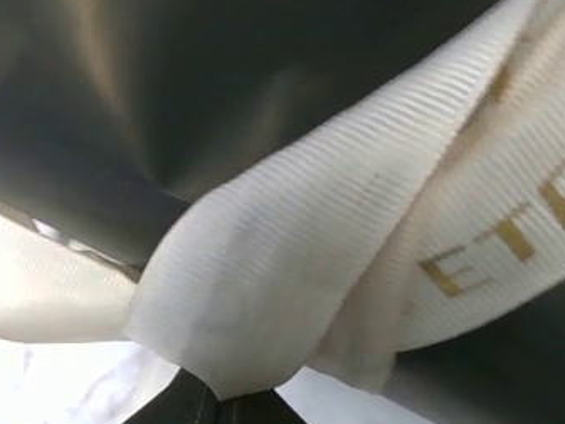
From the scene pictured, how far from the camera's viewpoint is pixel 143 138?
96 millimetres

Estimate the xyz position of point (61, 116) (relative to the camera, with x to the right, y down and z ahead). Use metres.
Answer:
(-0.032, -0.014, 0.096)

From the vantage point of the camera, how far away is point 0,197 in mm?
117

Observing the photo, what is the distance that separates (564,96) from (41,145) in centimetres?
7.3

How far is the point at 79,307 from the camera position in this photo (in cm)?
13.0

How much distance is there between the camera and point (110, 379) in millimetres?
184

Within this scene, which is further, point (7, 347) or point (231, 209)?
point (7, 347)

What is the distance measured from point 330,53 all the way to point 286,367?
1.91 inches

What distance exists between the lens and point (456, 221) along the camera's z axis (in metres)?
0.089

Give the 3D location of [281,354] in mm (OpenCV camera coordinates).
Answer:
(0, 23, 103)

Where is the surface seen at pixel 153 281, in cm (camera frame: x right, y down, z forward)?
(-2.1, 1.1, 10.5)

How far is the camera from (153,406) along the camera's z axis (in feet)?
0.327

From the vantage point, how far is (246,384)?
10.5 centimetres

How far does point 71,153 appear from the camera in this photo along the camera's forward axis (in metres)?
0.099

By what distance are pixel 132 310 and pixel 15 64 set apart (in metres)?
0.043

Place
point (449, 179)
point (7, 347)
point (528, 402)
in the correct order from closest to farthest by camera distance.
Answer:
point (449, 179), point (528, 402), point (7, 347)

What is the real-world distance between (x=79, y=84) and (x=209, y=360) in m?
0.047

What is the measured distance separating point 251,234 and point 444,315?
3.1cm

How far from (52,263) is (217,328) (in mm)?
45

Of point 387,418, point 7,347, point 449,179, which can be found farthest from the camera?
point 7,347

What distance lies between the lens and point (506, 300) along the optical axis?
9.3 centimetres

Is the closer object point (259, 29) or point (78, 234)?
point (259, 29)
